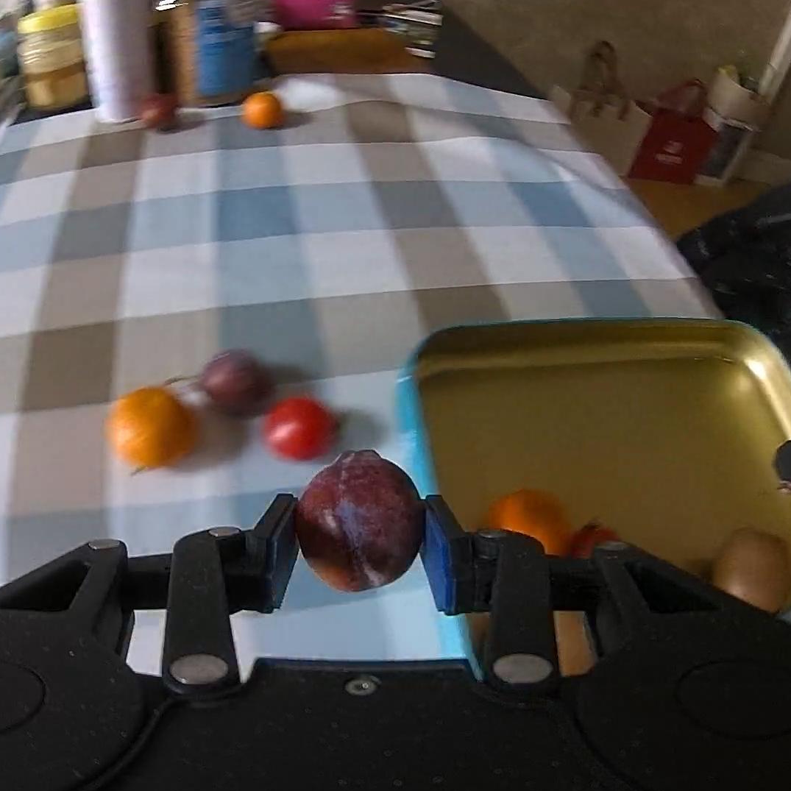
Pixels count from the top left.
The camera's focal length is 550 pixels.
<question>Do you know how wide the plum at pixel (x=360, y=520) is?</question>
<answer>about 1.4 in</answer>
<question>Depth-wise, the plum at pixel (x=360, y=520) or the tray at pixel (x=639, y=349): which comes first?</question>
<answer>the plum</answer>
<question>So how far is the table at pixel (x=213, y=254) from the plum at pixel (x=360, y=520)?</question>
<answer>about 11.5 in</answer>
<question>Camera distance of the table at pixel (x=213, y=254)?</question>
<answer>about 14.7 in</answer>
